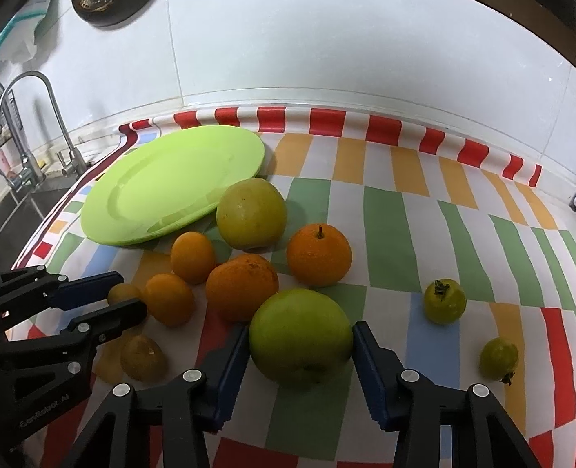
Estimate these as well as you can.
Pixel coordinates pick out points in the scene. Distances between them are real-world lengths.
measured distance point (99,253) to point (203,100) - 26.8 centimetres
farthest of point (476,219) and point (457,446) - Point (476,219)
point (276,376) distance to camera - 9.9 centimetres
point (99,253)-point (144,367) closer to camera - Point (144,367)
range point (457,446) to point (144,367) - 14.6 centimetres
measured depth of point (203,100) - 33.4 centimetres
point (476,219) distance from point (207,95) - 38.9 centimetres
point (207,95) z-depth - 32.7 centimetres
